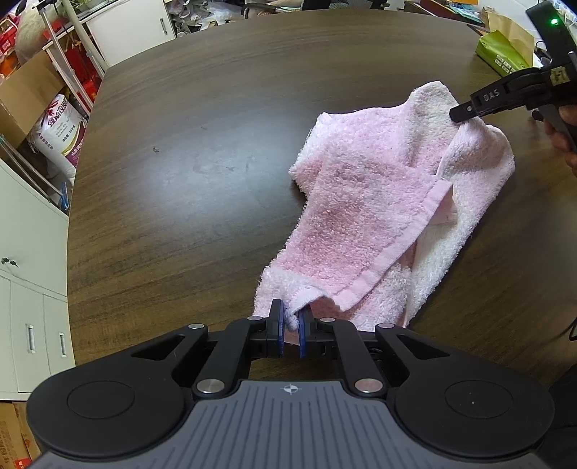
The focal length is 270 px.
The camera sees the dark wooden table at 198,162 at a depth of 25.3 centimetres.
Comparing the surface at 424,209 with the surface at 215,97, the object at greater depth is the surface at 215,97.
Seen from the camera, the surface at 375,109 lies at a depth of 25.8 centimetres.
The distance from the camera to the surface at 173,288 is 20.6 centimetres.
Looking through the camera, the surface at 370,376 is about 6.4 centimetres away.
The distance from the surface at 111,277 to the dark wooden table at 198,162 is 14.1 centimetres.
